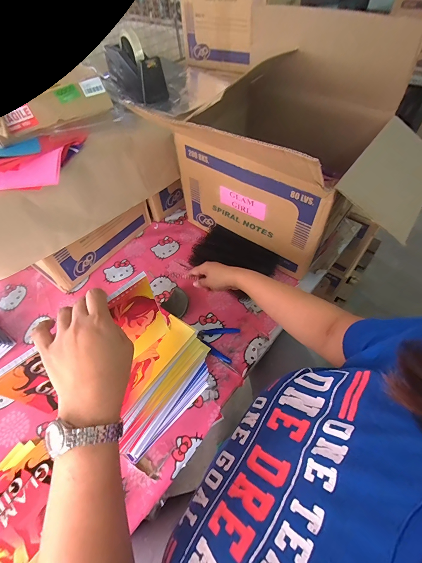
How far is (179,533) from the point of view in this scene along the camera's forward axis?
0.843ft

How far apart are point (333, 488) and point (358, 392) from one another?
85mm

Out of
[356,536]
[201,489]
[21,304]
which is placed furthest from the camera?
[21,304]

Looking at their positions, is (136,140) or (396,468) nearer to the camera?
(396,468)

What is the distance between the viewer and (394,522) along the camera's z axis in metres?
0.16

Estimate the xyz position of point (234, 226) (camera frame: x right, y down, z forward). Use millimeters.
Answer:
(66, -153, 741)

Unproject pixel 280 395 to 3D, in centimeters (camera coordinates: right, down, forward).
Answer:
(8.1, 13.3, 31.3)

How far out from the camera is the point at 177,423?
0.54 metres

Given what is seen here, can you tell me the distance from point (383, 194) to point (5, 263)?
106.4 cm

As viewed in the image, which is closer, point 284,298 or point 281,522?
point 281,522

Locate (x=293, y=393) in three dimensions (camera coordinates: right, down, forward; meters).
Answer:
(0.094, 0.128, 0.304)

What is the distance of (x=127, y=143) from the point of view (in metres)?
0.62

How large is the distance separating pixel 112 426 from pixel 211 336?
0.41 m

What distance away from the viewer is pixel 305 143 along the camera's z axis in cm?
88.7

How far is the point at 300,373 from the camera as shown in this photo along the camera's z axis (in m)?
0.33

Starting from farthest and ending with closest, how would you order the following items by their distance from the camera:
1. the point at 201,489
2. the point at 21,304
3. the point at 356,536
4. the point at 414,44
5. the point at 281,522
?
the point at 21,304, the point at 414,44, the point at 201,489, the point at 281,522, the point at 356,536

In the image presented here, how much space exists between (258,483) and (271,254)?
1.795ft

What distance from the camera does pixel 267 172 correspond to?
0.54 meters

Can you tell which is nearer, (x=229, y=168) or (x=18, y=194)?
(x=18, y=194)

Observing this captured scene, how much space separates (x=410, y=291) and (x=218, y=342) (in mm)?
1621

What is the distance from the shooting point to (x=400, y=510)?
16.2cm

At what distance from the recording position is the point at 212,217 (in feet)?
2.56

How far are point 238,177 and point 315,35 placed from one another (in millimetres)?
358
